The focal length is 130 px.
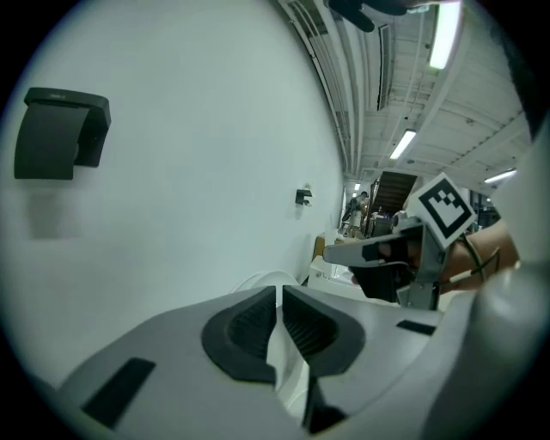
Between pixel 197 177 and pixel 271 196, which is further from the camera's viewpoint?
pixel 271 196

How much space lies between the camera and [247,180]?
499 millimetres

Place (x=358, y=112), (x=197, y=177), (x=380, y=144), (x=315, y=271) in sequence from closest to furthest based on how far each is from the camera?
(x=197, y=177), (x=315, y=271), (x=358, y=112), (x=380, y=144)

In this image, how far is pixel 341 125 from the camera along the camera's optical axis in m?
1.946

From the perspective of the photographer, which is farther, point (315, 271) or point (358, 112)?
point (358, 112)

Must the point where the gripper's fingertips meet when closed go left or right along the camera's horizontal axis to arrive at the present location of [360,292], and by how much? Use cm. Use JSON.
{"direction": "right", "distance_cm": 67.8}

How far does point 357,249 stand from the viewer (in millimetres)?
136

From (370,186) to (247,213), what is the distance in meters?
5.968

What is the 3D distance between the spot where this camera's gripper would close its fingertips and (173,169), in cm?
36.2

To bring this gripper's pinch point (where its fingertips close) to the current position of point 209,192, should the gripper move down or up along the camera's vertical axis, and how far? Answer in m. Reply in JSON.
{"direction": "up", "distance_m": 0.138}

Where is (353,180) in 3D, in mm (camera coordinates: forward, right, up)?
(5010, 3323, 1710)

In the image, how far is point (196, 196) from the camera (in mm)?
335

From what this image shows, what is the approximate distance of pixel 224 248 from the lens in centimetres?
45.5

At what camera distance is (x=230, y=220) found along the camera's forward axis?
46.1cm

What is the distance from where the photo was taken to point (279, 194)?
73.3 cm

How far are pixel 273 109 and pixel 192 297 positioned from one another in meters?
0.896

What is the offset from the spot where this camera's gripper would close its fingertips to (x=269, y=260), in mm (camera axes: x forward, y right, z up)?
(642, -54, -191)

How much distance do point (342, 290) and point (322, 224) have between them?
1.212 meters

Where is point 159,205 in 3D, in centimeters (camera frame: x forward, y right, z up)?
(25.1, -28.8, 3.5)

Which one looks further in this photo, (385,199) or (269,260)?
(385,199)

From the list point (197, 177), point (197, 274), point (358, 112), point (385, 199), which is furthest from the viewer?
point (385, 199)

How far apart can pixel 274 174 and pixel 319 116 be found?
3.953 ft

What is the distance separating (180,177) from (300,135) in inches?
34.46

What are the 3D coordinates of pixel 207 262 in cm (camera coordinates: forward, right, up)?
(39.7, -23.6, -14.4)

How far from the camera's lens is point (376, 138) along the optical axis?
2256 millimetres

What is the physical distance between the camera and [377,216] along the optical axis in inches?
155.61

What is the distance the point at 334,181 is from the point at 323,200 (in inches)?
41.94
